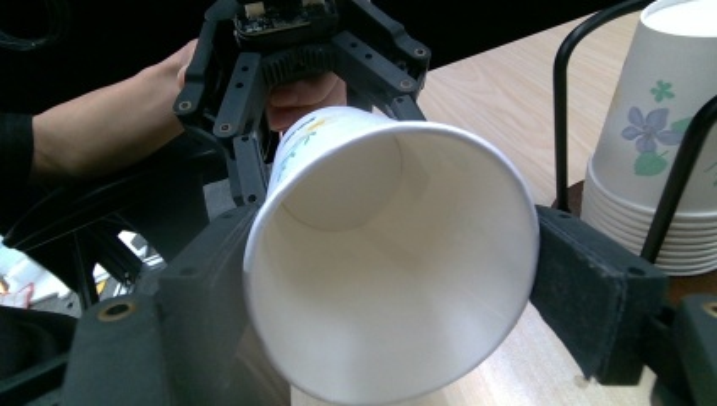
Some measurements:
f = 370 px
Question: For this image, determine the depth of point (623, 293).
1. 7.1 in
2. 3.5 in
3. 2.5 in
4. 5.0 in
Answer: 3

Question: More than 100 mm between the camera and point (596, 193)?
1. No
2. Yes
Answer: 2

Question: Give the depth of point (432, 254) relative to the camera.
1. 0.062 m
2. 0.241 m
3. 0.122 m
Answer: 3

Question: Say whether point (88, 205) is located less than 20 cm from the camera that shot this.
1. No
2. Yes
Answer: 1

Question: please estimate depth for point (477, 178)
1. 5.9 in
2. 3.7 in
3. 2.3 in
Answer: 2

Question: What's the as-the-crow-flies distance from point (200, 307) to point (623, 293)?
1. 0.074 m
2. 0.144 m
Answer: 1

